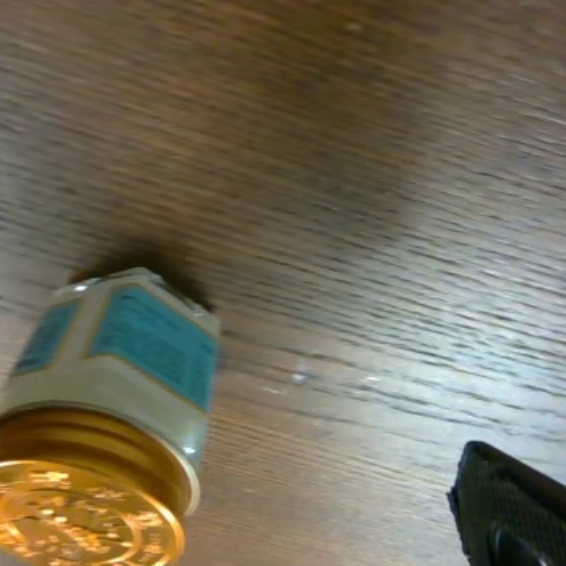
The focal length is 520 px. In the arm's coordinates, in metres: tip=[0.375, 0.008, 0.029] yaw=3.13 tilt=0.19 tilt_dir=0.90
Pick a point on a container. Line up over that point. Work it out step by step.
Container: pixel (80, 486)
Where the gripper would land: (207, 472)
Error right in the picture ≈ -0.019 m
Error up in the picture ≈ 0.009 m (measured in the arm's xy plane; from this camera angle, the point appears below the landing spot)
Picture right, in the arm's axes = (cos(yaw), sin(yaw)) = (cos(3.13), sin(3.13)) = (-1.000, 0.012)
Picture up, in the arm's axes = (-sin(yaw), cos(yaw)) = (-0.012, -1.000)
Move = error right × picture right + error up × picture up = -0.019 × (-1.000, 0.012) + 0.009 × (-0.012, -1.000) = (0.019, -0.009) m
New position = tip + move = (0.375, 0.008) + (0.019, -0.009) = (0.394, -0.001) m
Distance to move = √(0.019² + (-0.009)²) = 0.021 m
Lined up already (within 0.02 m)? 0.021 ≥ 0.02, so no
